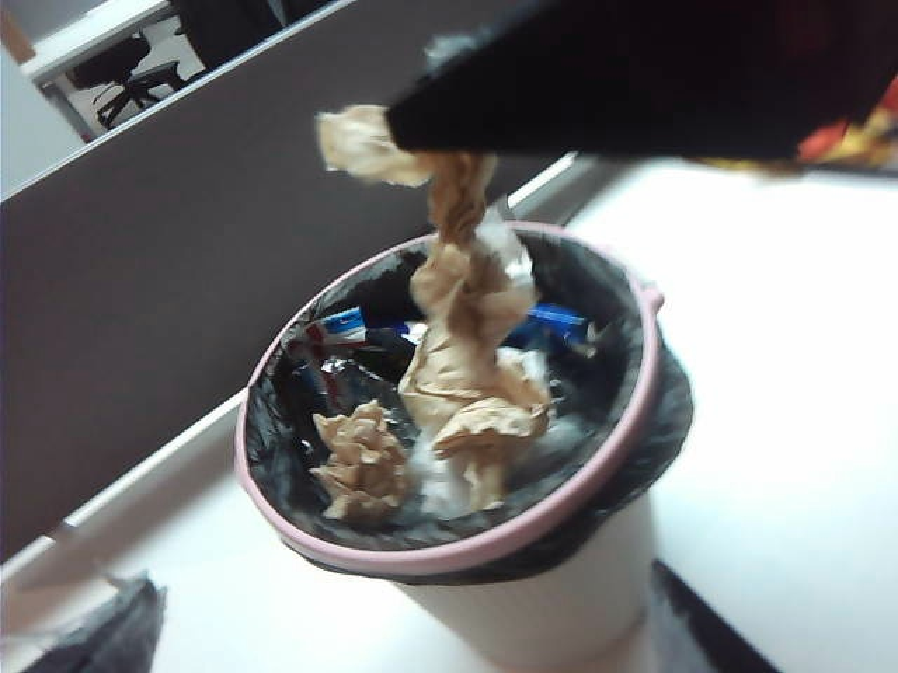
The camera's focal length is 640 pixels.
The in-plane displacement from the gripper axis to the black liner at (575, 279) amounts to 3.1 in to the right and 3.2 in down.
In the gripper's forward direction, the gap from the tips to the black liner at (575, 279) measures 11.9 in.
